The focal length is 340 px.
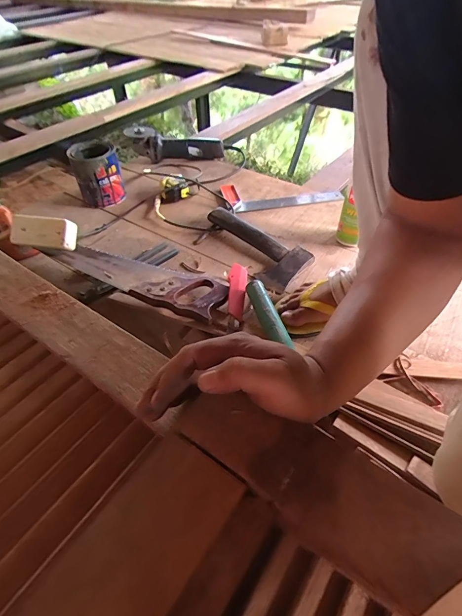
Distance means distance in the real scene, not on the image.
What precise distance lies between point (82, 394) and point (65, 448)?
0.173 feet

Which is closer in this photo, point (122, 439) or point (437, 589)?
point (437, 589)

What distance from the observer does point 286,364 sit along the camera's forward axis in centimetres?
24.5

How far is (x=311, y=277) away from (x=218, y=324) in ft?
0.752

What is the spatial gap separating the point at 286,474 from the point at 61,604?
149mm

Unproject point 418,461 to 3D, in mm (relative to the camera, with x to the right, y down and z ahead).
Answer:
(224, 183, 411)

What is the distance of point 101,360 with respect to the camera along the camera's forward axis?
0.345 m

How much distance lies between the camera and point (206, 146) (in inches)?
40.11

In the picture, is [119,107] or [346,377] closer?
[346,377]

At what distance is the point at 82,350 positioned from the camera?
35.5 centimetres

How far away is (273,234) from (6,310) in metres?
0.549

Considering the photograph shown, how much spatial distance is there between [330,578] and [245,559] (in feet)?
0.213

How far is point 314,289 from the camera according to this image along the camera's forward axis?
0.595 m

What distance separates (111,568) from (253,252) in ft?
2.004

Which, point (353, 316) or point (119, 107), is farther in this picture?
point (119, 107)

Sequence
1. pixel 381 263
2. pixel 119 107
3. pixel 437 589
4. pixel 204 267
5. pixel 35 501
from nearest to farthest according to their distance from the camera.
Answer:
pixel 437 589 < pixel 35 501 < pixel 381 263 < pixel 204 267 < pixel 119 107

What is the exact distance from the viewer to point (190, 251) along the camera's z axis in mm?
743

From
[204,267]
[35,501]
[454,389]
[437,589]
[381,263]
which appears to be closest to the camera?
[437,589]

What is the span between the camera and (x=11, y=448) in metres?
0.298

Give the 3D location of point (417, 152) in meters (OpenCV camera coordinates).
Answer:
(0.154, -0.128, 0.284)

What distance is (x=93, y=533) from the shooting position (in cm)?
21.6

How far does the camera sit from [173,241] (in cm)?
76.6

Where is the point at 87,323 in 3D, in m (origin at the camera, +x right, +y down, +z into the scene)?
(-0.158, 0.017, 0.380)
